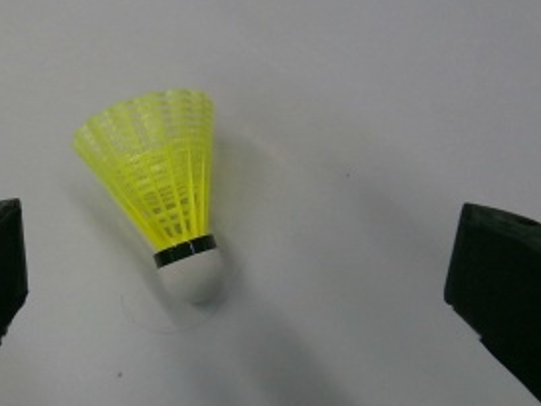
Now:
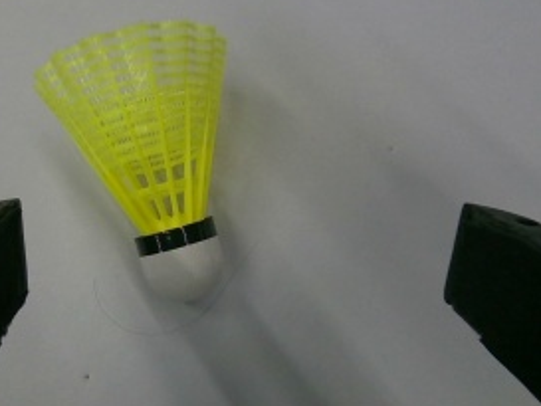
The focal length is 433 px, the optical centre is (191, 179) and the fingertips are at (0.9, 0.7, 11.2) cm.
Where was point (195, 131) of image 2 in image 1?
[194, 168]
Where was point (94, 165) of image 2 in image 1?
[119, 200]
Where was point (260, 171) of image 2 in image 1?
[248, 200]
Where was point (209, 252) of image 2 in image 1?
[211, 259]
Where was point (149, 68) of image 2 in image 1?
[159, 123]
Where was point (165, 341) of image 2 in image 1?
[181, 338]
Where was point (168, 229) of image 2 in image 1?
[179, 243]
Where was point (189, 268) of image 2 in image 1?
[197, 272]
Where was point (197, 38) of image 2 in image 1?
[191, 101]
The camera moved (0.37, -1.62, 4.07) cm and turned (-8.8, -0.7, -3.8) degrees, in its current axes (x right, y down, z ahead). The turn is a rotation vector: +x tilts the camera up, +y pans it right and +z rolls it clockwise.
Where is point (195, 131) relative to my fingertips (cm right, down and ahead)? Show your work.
Match in image 1: (194, 168)
Lens distortion: small
Corrected for the turn = (194, 168) rotated by (8.8, 0.7, 3.8) degrees = (202, 101)
Shift in y = 101 - 131 = -30 px
Pixels from centre = 101 - 179 = -78 px
Depth = (focal length * move down - pixels from centre * move ahead) / shift = (433 * (-1.62) - (-78) * 4.07) / (-30) = (-701.46 - (-317.46)) / (-30) = -384 / (-30) = 12.8 cm
Right of the camera = (x - centre x) * depth / focal length = (195 - 191) * 12.8 / 433 = 0.1 cm
Down from the camera = (y - centre y) * depth / focal length = (131 - 179) * 12.8 / 433 = -1.4 cm
Offset = (right, down, depth) - fingertips = (0.1, -1.4, 12.8) - (0.9, 0.7, 11.2) = (-0.8, -2.1, 1.6) cm
Between the fingers? no
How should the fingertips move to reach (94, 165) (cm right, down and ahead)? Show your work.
Match in image 1: (119, 200)
Lens distortion: small
Corrected for the turn = (119, 200) rotated by (8.8, 0.7, 3.8) degrees = (125, 129)
Shift in y = 129 - 165 = -36 px
Pixels from centre = 129 - 179 = -50 px
Depth = (focal length * move down - pixels from centre * move ahead) / shift = (433 * (-1.62) - (-50) * 4.07) / (-36) = (-701.46 - (-203.5)) / (-36) = -497.96 / (-36) = 13.8 cm
Right of the camera = (x - centre x) * depth / focal length = (94 - 191) * 13.8 / 433 = -3.1 cm
Down from the camera = (y - centre y) * depth / focal length = (165 - 179) * 13.8 / 433 = -0.4 cm
Offset = (right, down, depth) - fingertips = (-3.1, -0.4, 13.8) - (0.9, 0.7, 11.2) = (-4.0, -1.1, 2.6) cm
Between the fingers? no
